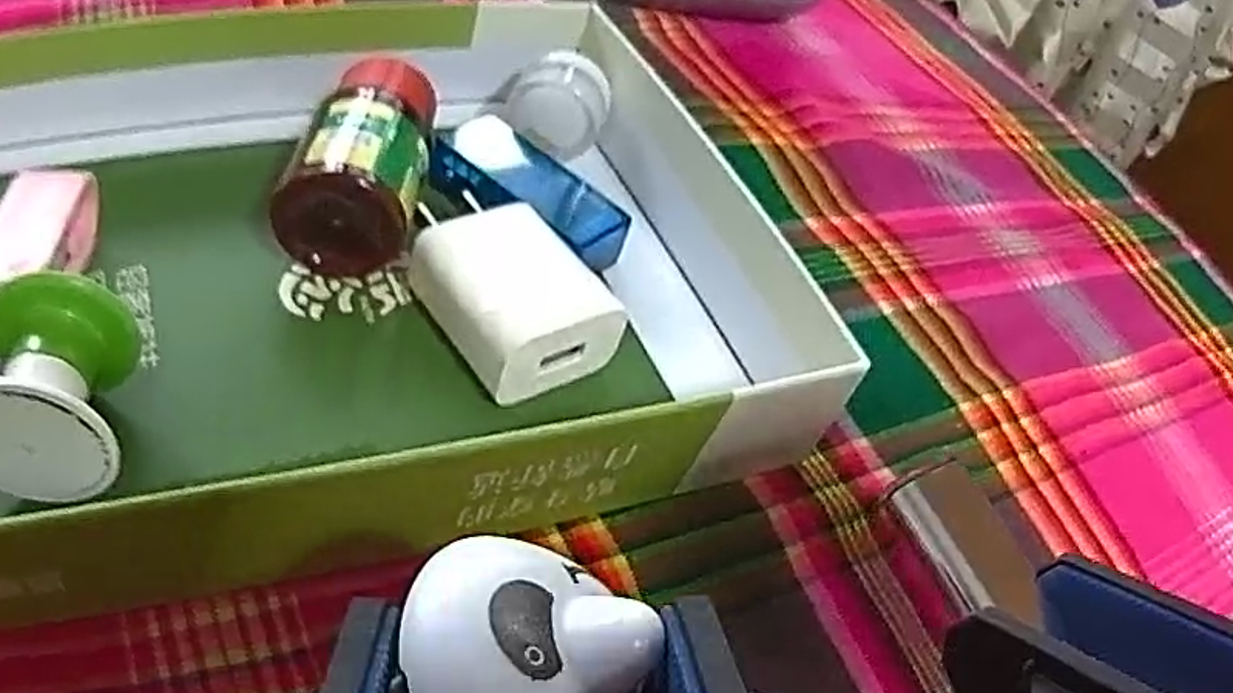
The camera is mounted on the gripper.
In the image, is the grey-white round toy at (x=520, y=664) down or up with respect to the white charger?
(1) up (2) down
(2)
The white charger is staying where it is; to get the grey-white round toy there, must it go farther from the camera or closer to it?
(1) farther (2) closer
(1)
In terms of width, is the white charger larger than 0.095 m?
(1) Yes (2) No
(2)
